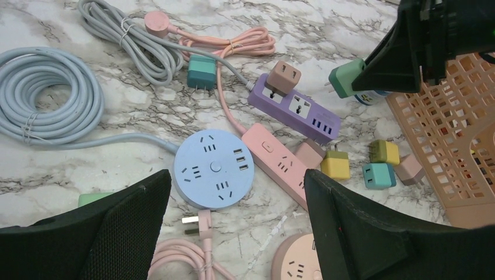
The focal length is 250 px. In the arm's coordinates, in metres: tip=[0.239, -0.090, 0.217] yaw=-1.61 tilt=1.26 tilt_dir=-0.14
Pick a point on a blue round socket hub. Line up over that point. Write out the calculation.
Blue round socket hub: pixel (213, 164)
Spot straight below the gripper: (194, 211)
Offset right in the picture ≈ 0.018 m
Offset up in the picture ≈ 0.058 m
Picture right, in the arm's axes = (cos(yaw), sin(yaw)) = (cos(-1.61), sin(-1.61)) = (-0.039, -0.999)
Picture up, in the arm's axes = (-sin(yaw), cos(yaw)) = (0.999, -0.039)
Move = offset right × picture right + offset up × picture up = 0.018 × (-0.039, -0.999) + 0.058 × (0.999, -0.039) = (0.057, -0.020) m
New position = tip + move = (0.239, -0.090) + (0.057, -0.020) = (0.296, -0.110) m
Length of the move = √(0.057² + (-0.020)²) = 0.060 m
Already lined up (within 0.02 m)? 0.060 ≥ 0.02, so no
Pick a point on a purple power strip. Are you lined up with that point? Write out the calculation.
Purple power strip: pixel (297, 112)
Spot straight below the gripper: (194, 211)
Offset right in the picture ≈ 0.151 m
Offset up in the picture ≈ 0.158 m
Picture right, in the arm's axes = (cos(yaw), sin(yaw)) = (cos(-1.61), sin(-1.61)) = (-0.039, -0.999)
Picture up, in the arm's axes = (-sin(yaw), cos(yaw)) = (0.999, -0.039)
Move = offset right × picture right + offset up × picture up = 0.151 × (-0.039, -0.999) + 0.158 × (0.999, -0.039) = (0.152, -0.157) m
New position = tip + move = (0.239, -0.090) + (0.152, -0.157) = (0.391, -0.247) m
Length of the move = √(0.152² + (-0.157)²) = 0.219 m
Lined up (within 0.02 m)? 0.219 ≥ 0.02, so no
